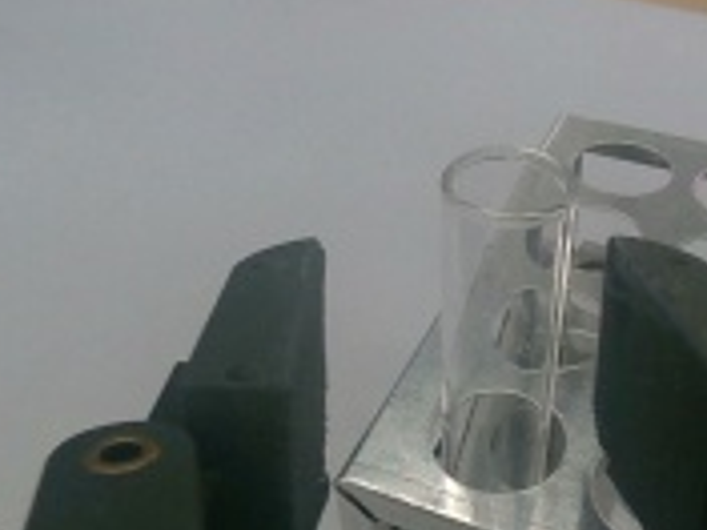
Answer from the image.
(1) Give a pixel on the rack, and its distance along the optical axis in inches.
Solution: [672, 182], 6.3 inches
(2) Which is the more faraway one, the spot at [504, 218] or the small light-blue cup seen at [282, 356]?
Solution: No small light-blue cup in view
(3) Is the camera closer to the spot at [150, 311] than to the spot at [319, 74]? Answer yes or no.
Solution: Yes
